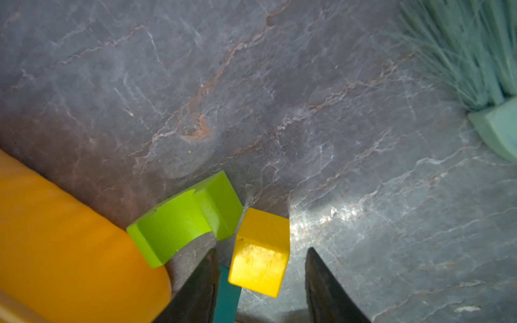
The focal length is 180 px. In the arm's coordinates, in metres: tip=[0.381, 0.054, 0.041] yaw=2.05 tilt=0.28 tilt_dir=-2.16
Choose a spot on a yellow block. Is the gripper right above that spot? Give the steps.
Yellow block: at (261, 251)
Going straight down, the gripper lands at: (260, 260)
Gap right in the image ≈ 0.000 m
Gap up in the image ≈ 0.004 m
Image right, in the arm's axes = (cos(yaw), sin(yaw)) = (cos(2.05), sin(2.05)) = (-0.461, 0.887)
Image up, in the arm's axes = (-sin(yaw), cos(yaw)) = (-0.887, -0.461)
Move = gap right · image right + gap up · image up = 0.000 · (-0.461, 0.887) + 0.004 · (-0.887, -0.461) = (-0.004, -0.002) m
Target = tip + move = (0.381, 0.054) + (-0.004, -0.002) = (0.377, 0.052) m
Distance to move = √((-0.004)² + (-0.002)²) = 0.004 m
Lined up (within 0.02 m)? 0.004 < 0.02, so yes
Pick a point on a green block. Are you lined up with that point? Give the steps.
Green block: at (202, 210)
Going straight down, the gripper lands at: (260, 260)
Gap right in the image ≈ -0.030 m
Gap up in the image ≈ 0.024 m
Image right, in the arm's axes = (cos(yaw), sin(yaw)) = (cos(2.05), sin(2.05)) = (-0.461, 0.887)
Image up, in the arm's axes = (-sin(yaw), cos(yaw)) = (-0.887, -0.461)
Move = gap right · image right + gap up · image up = -0.030 · (-0.461, 0.887) + 0.024 · (-0.887, -0.461) = (-0.007, -0.038) m
Target = tip + move = (0.381, 0.054) + (-0.007, -0.038) = (0.374, 0.016) m
Distance to move = √((-0.007)² + (-0.038)²) = 0.039 m
Lined up (within 0.02 m)? 0.039 ≥ 0.02, so no
